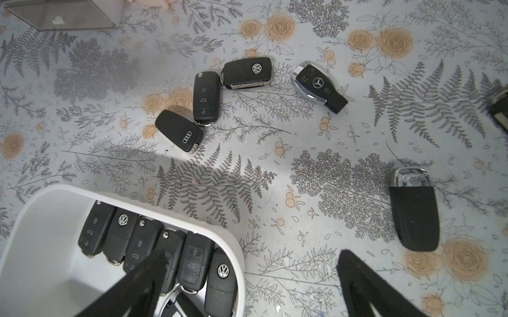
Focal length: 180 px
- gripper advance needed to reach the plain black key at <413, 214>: 8 cm
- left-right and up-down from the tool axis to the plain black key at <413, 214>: 16 cm right, then 4 cm down
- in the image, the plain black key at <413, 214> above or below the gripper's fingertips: above
